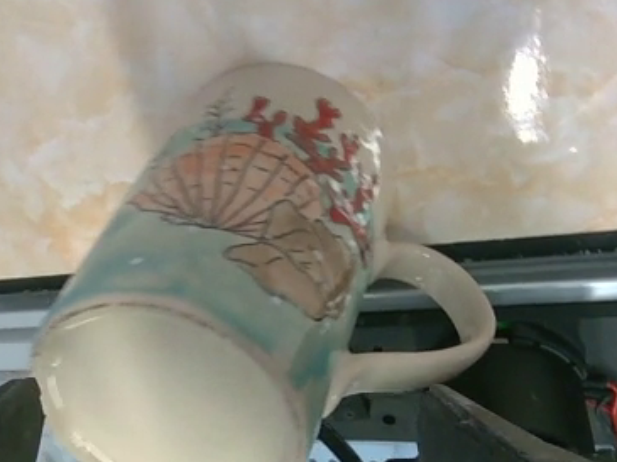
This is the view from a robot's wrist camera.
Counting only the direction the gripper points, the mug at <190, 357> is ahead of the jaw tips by 1 centimetre.
